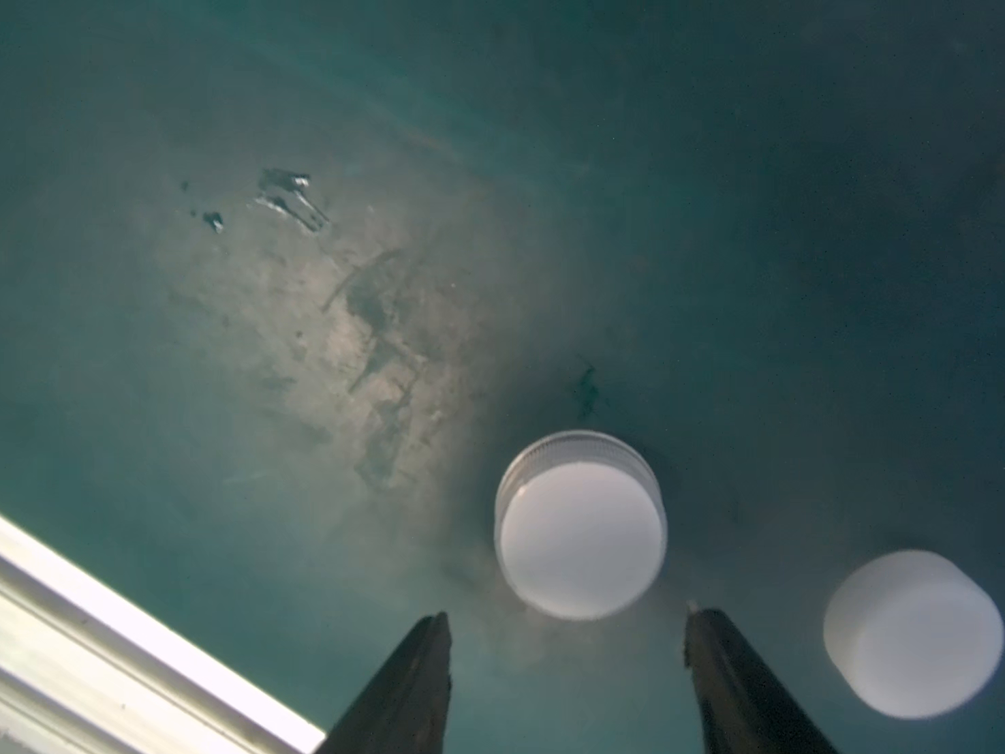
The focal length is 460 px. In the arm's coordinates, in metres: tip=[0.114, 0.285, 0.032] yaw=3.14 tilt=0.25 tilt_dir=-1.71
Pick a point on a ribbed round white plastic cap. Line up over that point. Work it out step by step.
Ribbed round white plastic cap: pixel (579, 528)
Where the gripper would land: (563, 615)
Offset right in the picture ≈ 0.003 m
Offset up in the picture ≈ 0.019 m
Picture right, in the arm's axes = (cos(yaw), sin(yaw)) = (cos(3.14), sin(3.14)) = (-1.000, 0.002)
Picture up, in the arm's axes = (-sin(yaw), cos(yaw)) = (-0.002, -1.000)
Move = offset right × picture right + offset up × picture up = 0.003 × (-1.000, 0.002) + 0.019 × (-0.002, -1.000) = (-0.003, -0.019) m
Goal = tip + move = (0.114, 0.285) + (-0.003, -0.019) = (0.111, 0.266) m
Distance to move = √((-0.003)² + (-0.019)²) = 0.019 m
Lined up already (within 0.02 m)? 0.019 < 0.02, so yes
